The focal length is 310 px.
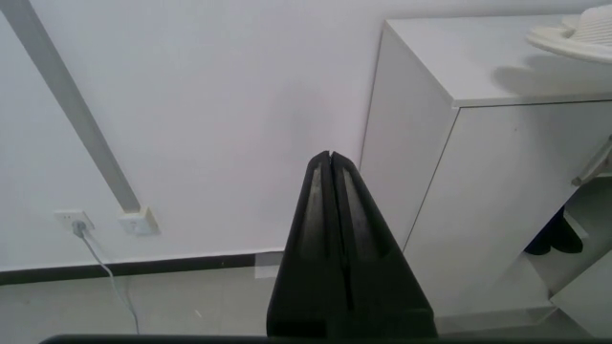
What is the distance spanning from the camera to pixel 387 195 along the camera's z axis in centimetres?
62.9

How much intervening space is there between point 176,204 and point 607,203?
1.098m

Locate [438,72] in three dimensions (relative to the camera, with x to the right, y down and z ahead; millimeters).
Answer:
(178, -138, 415)

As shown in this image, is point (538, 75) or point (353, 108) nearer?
point (538, 75)

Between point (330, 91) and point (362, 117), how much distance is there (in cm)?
10.8

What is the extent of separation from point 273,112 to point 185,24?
0.243 m

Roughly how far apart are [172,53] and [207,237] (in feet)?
1.972

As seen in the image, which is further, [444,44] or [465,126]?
[444,44]

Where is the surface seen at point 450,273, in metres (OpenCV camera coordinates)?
(0.315, 0.211, 0.670)

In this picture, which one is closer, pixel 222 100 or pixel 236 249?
pixel 222 100

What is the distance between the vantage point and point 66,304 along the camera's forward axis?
105.0 centimetres

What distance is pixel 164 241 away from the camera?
1008 millimetres

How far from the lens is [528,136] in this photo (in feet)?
1.307

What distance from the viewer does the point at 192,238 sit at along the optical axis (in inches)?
39.71

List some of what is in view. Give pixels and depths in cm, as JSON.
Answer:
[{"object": "black slippers", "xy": [555, 234], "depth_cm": 78.1}, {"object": "cabinet", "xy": [402, 172], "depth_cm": 54.9}]

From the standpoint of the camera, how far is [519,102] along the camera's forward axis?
36.2cm

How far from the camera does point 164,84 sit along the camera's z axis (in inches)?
25.23

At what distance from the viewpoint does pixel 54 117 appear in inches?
26.39
